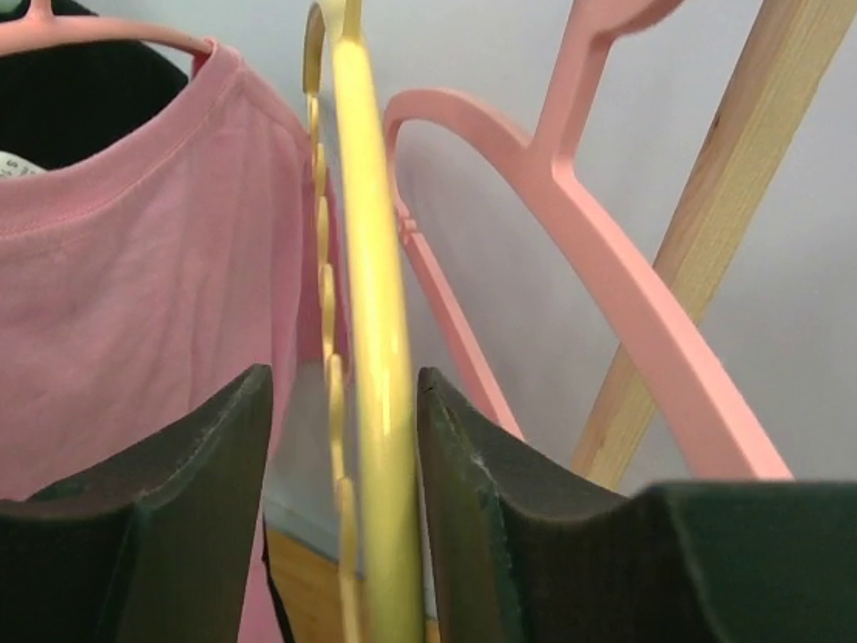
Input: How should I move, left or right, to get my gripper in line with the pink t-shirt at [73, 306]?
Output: Left
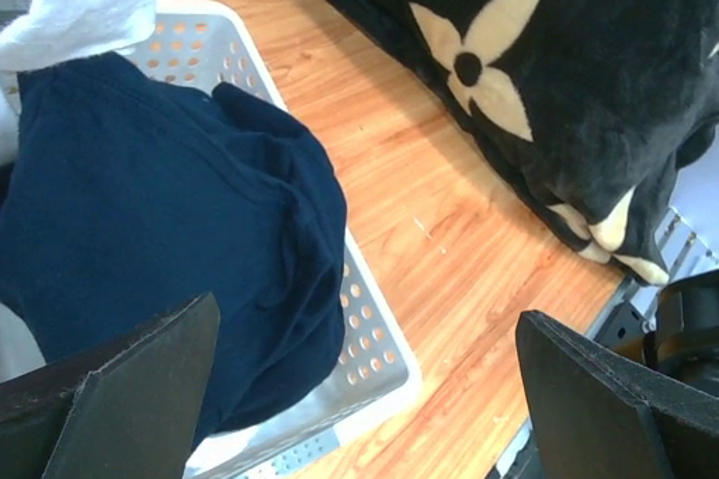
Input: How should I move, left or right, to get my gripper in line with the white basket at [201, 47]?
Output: Left
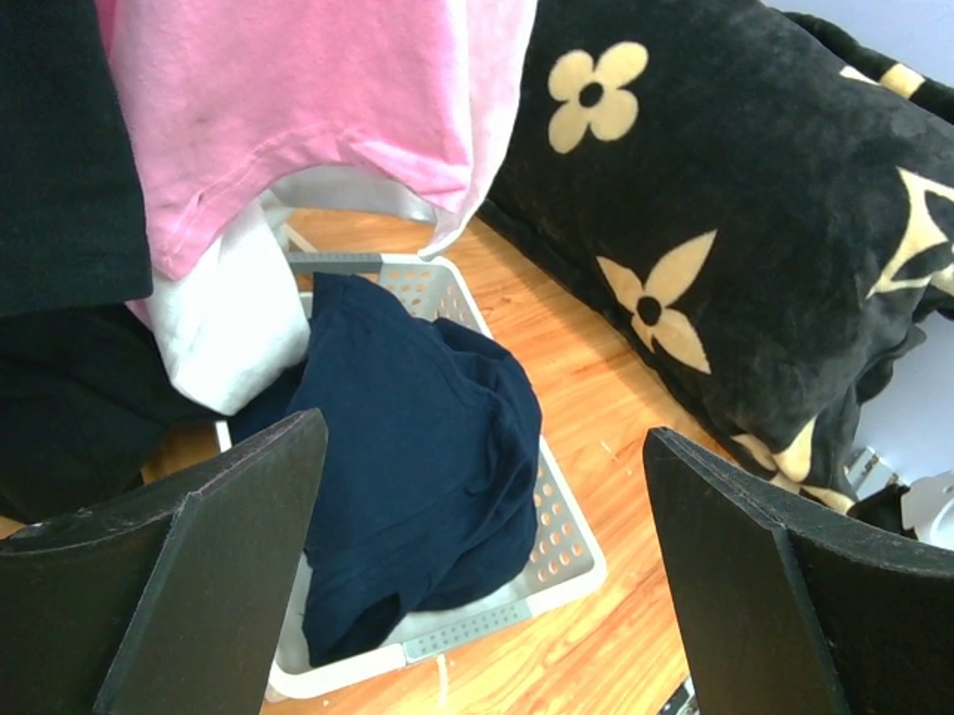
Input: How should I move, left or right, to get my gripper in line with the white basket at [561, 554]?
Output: Right
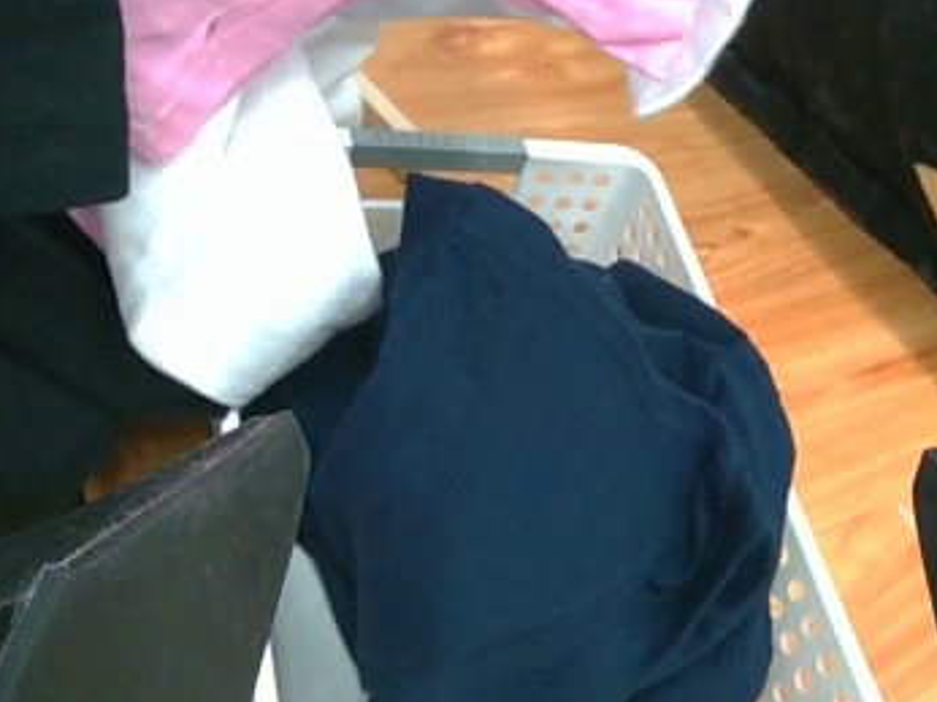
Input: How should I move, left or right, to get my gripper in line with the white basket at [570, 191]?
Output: Left
